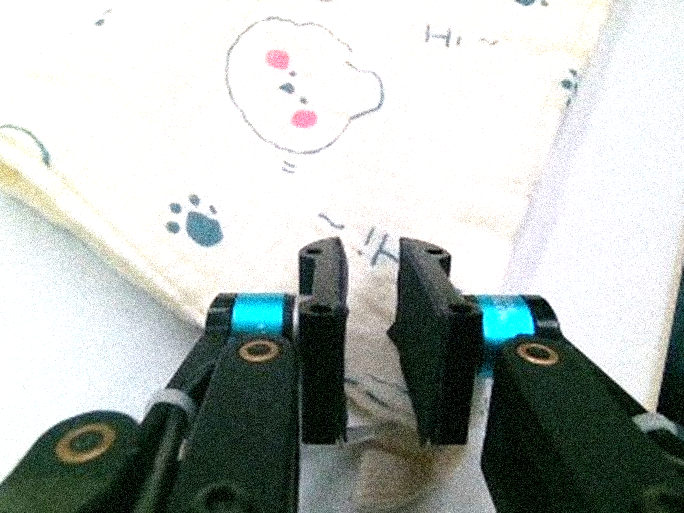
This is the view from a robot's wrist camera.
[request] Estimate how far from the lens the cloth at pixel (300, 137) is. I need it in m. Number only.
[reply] 0.128
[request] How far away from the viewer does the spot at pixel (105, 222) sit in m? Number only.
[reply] 0.096
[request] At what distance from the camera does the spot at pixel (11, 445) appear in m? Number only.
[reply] 0.096
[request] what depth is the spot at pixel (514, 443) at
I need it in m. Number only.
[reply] 0.064
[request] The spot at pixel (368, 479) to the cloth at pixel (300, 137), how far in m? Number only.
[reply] 0.087
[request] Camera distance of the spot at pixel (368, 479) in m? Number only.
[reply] 0.083
